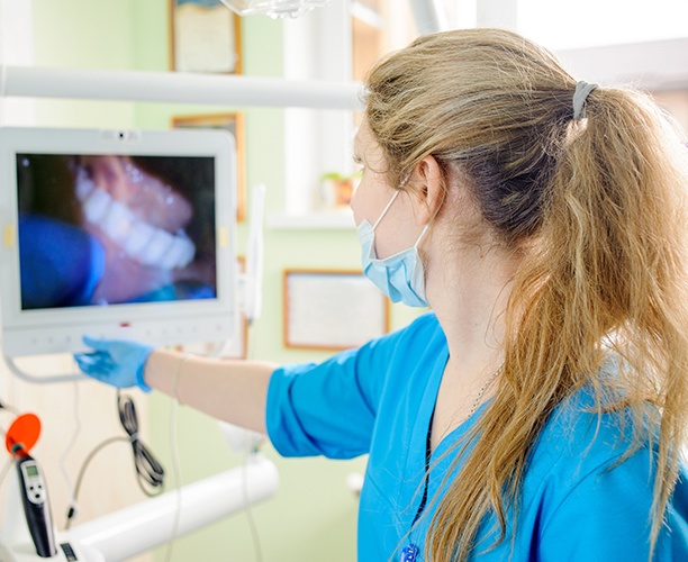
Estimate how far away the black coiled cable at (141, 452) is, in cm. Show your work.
Opposite edges: (119, 391), (151, 496)
Real size ~ 19.3 cm
Apparent size = sqrt((151 - 119)**2 + (496 - 391)**2) = 110 px
Focal length ~ 780 px
Depth = focal length * real size / apparent size = 780 * 19.3 / 110 = 136.9 cm
